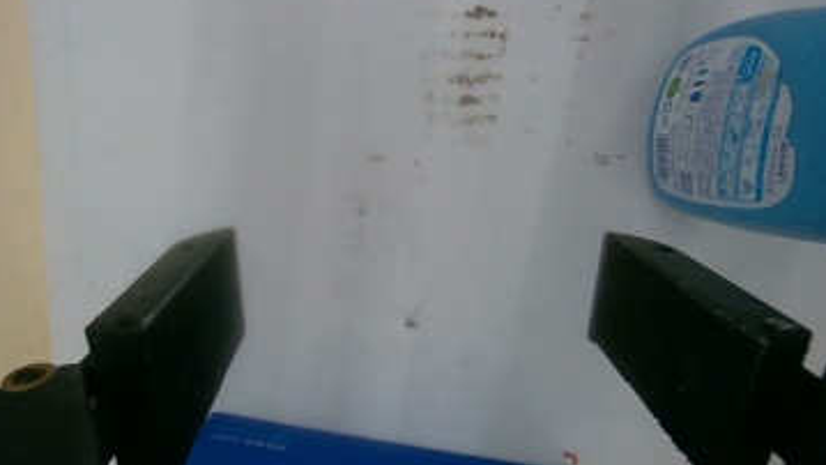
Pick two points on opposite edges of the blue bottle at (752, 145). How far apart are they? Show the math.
Real span ≈ 8.4 cm
Opposite edges: (752, 19), (752, 229)
Span in pixels = 229 - 19 = 210 px
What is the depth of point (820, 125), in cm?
15.0
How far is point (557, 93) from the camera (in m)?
0.268
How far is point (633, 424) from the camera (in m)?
0.304
